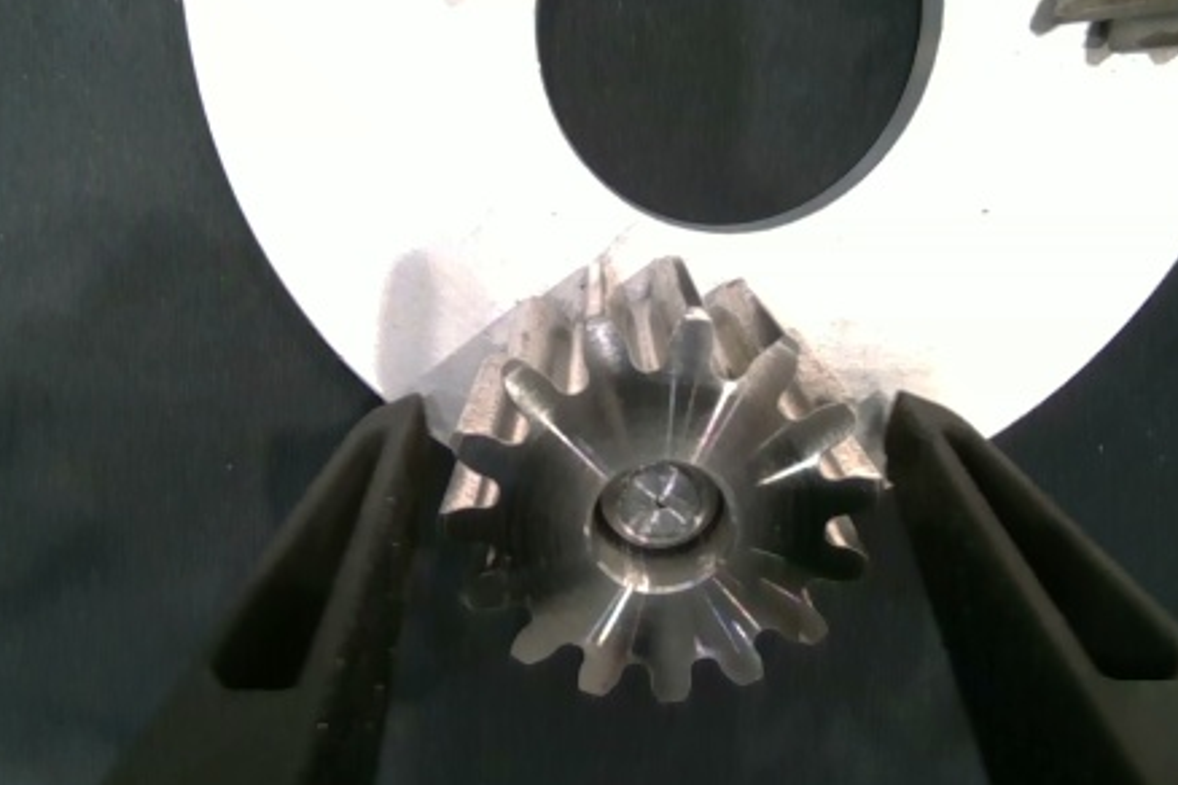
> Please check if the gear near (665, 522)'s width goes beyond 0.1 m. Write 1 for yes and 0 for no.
0
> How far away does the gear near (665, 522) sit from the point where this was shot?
107 mm
